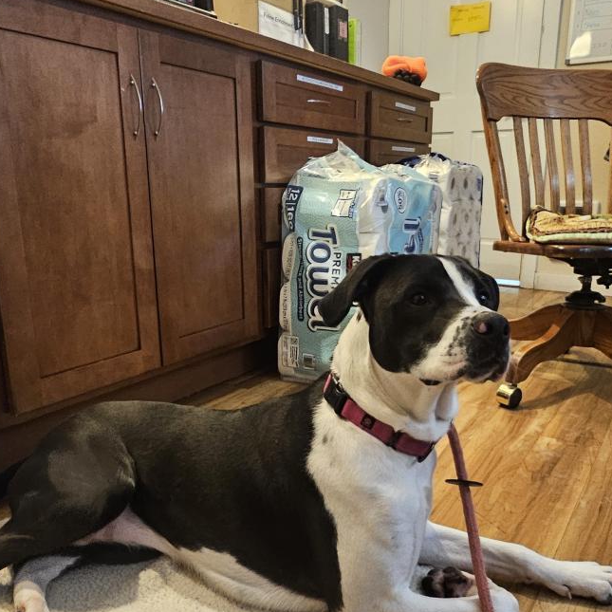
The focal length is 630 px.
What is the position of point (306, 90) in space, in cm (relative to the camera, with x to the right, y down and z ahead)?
(0, -83, 257)

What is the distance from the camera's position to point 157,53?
1854 mm

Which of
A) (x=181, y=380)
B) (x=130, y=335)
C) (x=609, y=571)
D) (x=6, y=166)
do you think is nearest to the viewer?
(x=609, y=571)

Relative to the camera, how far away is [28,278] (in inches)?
58.9

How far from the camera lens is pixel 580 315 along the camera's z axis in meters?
2.36

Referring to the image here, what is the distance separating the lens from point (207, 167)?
209 cm

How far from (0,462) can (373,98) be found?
2.33m

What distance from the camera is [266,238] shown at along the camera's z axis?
2427mm

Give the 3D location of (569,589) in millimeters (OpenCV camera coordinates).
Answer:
(470, 508, 1124)

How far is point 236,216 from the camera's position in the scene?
7.37 ft

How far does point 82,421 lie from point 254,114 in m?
1.49

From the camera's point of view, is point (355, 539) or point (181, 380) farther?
point (181, 380)

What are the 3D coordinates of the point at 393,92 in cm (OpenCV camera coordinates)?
(42, -104, 332)

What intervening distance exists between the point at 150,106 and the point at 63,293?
61cm

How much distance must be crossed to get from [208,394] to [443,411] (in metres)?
1.35

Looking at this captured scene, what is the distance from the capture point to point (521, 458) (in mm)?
1753

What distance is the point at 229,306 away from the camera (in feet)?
7.35

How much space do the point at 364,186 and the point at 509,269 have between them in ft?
9.07

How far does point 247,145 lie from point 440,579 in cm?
164

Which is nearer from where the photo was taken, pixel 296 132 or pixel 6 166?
pixel 6 166

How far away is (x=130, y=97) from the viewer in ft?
5.78

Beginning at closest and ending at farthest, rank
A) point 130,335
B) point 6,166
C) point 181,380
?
1. point 6,166
2. point 130,335
3. point 181,380

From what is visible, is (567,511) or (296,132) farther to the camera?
(296,132)
